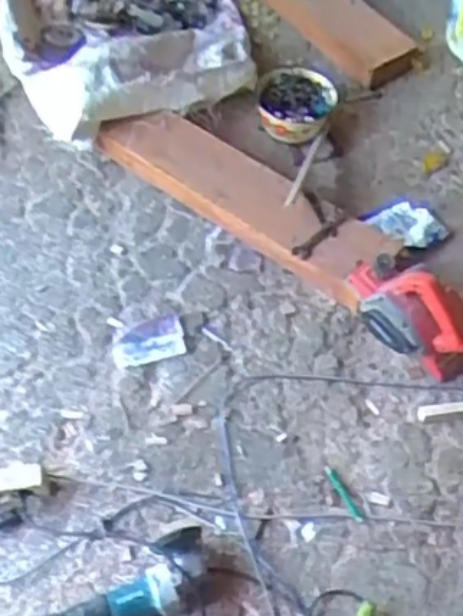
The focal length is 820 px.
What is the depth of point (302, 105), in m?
1.82
